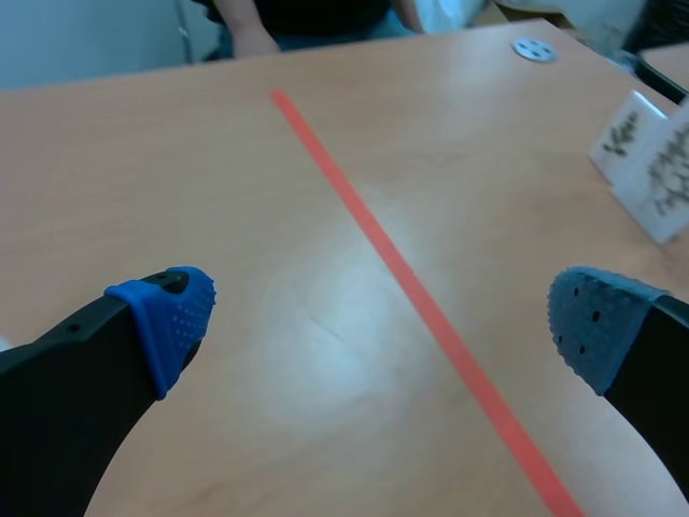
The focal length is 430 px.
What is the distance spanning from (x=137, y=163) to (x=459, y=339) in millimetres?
358

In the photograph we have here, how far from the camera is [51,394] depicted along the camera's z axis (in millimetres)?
65

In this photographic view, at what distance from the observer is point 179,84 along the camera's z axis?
510 millimetres

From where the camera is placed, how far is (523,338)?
359 mm

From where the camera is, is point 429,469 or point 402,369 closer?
point 429,469

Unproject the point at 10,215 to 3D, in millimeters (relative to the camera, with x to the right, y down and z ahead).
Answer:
(-303, -45, 376)

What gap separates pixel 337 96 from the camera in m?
0.528

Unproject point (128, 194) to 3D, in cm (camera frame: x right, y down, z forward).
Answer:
(-21.1, -6.9, 40.4)

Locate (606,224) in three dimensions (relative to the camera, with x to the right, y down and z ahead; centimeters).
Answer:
(27.7, -4.5, 44.9)

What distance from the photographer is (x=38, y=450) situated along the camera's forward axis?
6.3 centimetres

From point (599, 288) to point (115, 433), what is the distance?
0.102m

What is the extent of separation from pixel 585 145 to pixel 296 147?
1.176 feet

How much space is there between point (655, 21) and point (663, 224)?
1.781 m

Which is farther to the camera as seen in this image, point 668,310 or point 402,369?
point 402,369

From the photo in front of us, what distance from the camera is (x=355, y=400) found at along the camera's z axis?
31.5 centimetres

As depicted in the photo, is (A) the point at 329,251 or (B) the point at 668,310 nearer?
(B) the point at 668,310

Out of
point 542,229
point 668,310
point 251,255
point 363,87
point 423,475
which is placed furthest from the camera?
point 363,87

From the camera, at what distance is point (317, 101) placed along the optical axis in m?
0.518

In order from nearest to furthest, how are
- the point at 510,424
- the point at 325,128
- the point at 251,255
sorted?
the point at 510,424 → the point at 251,255 → the point at 325,128

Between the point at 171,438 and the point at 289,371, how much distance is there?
9.2 centimetres

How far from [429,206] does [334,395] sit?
8.67 inches

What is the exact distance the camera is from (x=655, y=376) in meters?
0.079

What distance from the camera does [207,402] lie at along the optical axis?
303 millimetres
